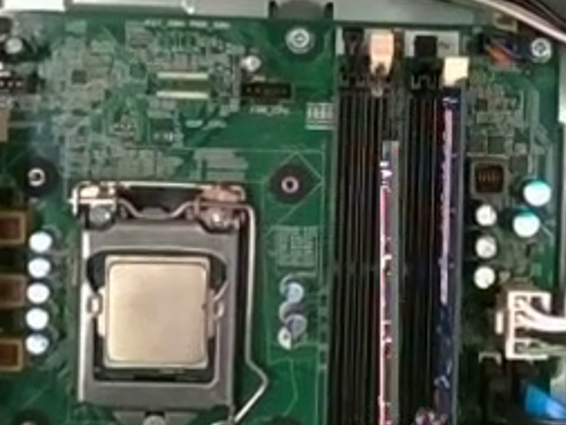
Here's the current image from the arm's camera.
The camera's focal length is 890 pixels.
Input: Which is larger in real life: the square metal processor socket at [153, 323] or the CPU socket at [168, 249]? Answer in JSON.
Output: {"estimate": "CPU socket"}
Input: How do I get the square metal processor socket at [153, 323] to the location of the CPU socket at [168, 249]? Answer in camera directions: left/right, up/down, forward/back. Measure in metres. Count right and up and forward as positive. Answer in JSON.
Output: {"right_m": 0.004, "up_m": 0.021, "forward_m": 0.001}
